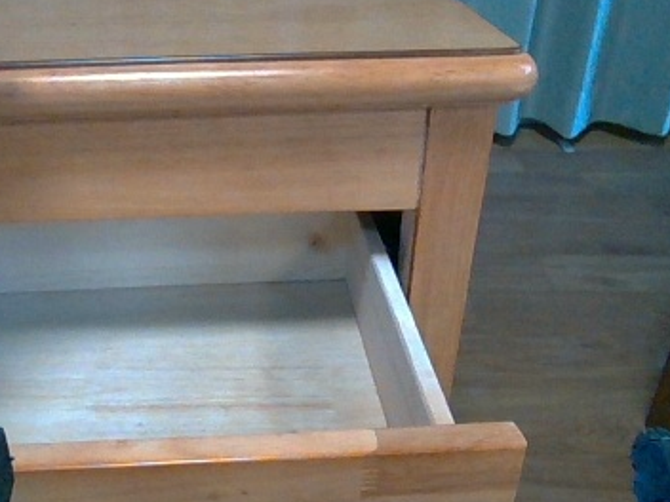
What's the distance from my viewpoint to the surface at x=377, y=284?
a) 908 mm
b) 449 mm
b
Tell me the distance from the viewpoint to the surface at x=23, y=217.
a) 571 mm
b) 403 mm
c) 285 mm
b
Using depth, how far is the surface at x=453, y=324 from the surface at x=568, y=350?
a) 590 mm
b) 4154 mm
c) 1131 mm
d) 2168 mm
a
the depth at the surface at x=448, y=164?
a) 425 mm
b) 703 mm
a
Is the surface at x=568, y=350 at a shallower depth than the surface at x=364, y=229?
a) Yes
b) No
b
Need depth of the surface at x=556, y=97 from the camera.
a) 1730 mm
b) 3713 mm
a
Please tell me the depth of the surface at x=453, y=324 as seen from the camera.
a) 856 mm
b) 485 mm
b
